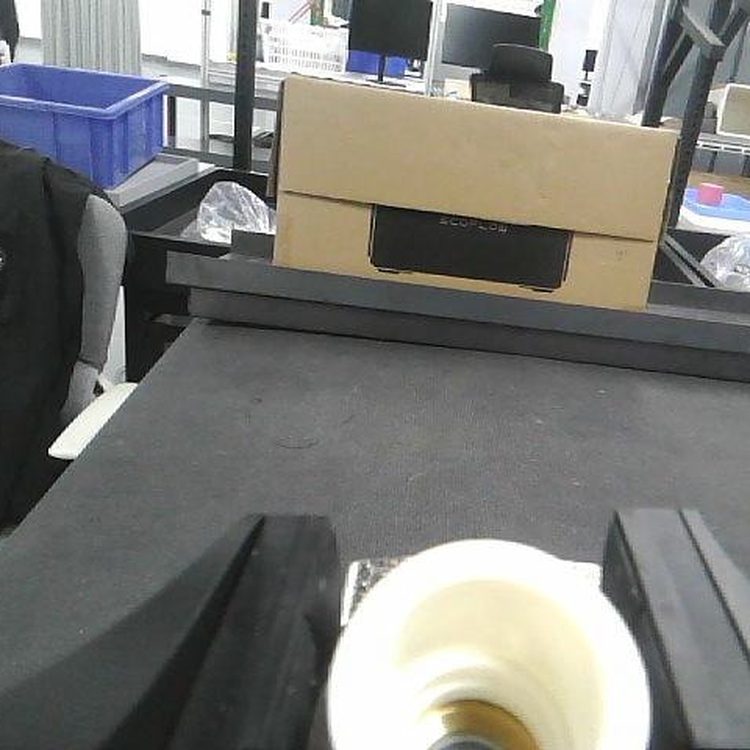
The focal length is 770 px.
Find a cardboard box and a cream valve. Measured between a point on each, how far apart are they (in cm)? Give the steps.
Cardboard box: at (474, 188), depth ≈ 89.5 cm
Cream valve: at (489, 664), depth ≈ 9.5 cm
Difference across the image ≈ 21.8 cm
Depth difference = 89.5 − 9.5 = 80.0 cm
Distance = √(difference across the image² + depth difference²) = √(21.8² + 80.0²) = 82.9 cm
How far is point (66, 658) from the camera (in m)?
0.077
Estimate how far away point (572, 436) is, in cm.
78.6
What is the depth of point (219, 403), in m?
0.753
